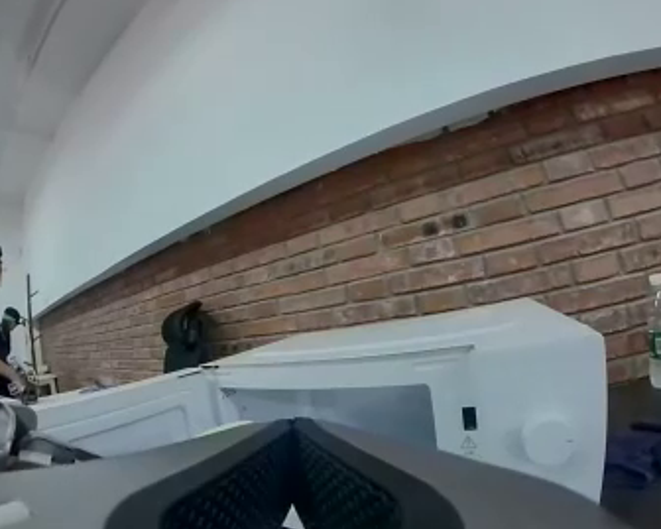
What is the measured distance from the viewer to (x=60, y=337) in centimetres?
221.5

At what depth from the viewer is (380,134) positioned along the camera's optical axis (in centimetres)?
68.3

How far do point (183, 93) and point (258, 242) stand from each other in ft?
2.363

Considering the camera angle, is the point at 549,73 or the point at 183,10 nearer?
the point at 549,73

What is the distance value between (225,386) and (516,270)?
0.658 meters

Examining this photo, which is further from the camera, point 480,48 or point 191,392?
point 480,48

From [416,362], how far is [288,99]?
799 mm

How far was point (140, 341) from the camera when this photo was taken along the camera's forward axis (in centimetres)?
137.8

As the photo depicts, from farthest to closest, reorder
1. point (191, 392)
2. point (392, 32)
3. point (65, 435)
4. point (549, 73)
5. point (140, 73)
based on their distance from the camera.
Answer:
point (140, 73) → point (392, 32) → point (549, 73) → point (191, 392) → point (65, 435)

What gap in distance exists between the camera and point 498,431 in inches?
8.43

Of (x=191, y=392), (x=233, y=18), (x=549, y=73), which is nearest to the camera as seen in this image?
(x=191, y=392)

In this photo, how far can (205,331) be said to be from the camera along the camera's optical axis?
1047mm

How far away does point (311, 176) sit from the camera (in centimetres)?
83.6

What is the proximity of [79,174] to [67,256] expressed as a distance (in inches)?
23.94

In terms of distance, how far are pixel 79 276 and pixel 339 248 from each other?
1.798 m

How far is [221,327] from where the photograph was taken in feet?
3.535

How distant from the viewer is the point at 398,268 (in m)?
0.777

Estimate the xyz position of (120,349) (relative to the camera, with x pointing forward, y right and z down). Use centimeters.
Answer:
(149.5, -125.7, 50.9)

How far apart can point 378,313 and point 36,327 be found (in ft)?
14.134

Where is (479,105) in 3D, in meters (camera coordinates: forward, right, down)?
(0.607, 0.343, -0.362)

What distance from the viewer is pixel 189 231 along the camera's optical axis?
1.069m

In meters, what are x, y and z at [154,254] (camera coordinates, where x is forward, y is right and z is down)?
(1.315, -0.865, -0.054)
